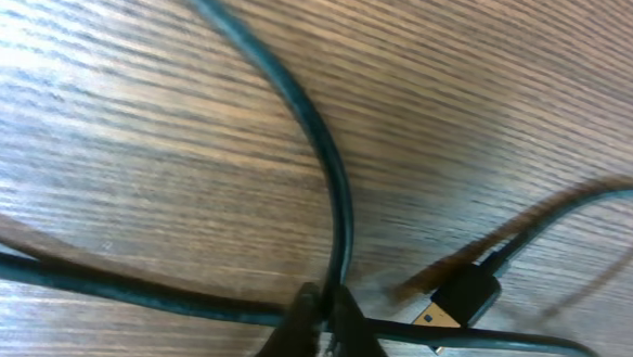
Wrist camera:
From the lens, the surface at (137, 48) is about 84 mm away.
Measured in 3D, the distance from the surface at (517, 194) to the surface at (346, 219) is 66 mm.
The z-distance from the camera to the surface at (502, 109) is 113 mm.
